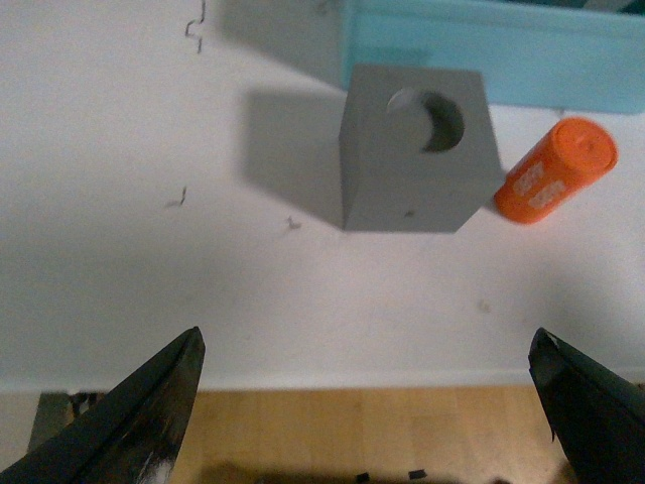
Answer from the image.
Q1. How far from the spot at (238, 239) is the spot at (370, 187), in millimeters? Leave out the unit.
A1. 115

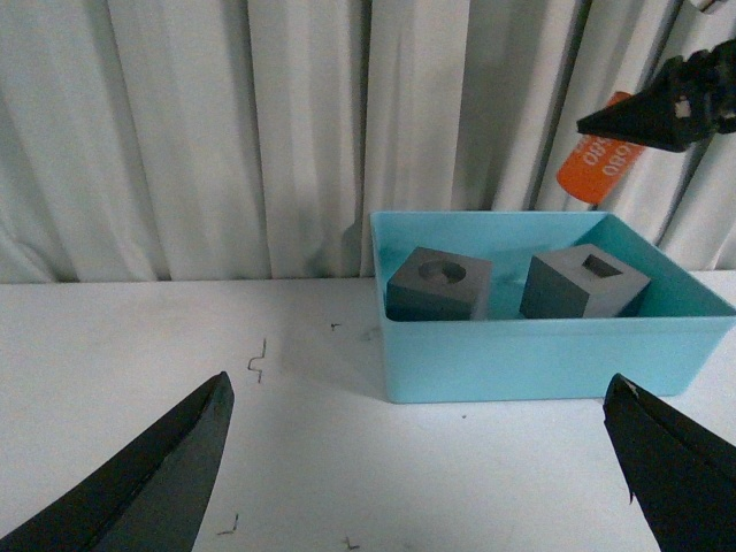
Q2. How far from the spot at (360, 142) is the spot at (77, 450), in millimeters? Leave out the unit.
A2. 412

